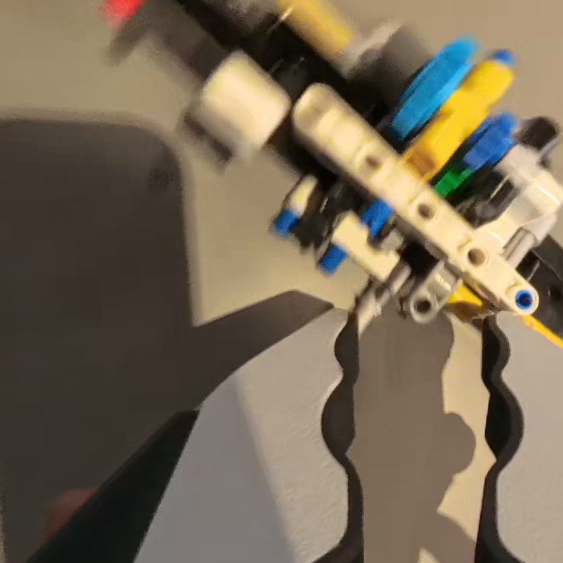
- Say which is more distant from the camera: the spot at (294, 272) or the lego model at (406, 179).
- the spot at (294, 272)
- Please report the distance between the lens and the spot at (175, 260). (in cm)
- about 16.3 centimeters
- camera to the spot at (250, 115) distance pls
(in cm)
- about 12.8 centimeters
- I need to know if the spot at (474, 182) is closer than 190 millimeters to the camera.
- yes
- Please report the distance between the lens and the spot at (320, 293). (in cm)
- about 16.5 centimeters
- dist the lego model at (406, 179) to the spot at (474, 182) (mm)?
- about 18 millimeters
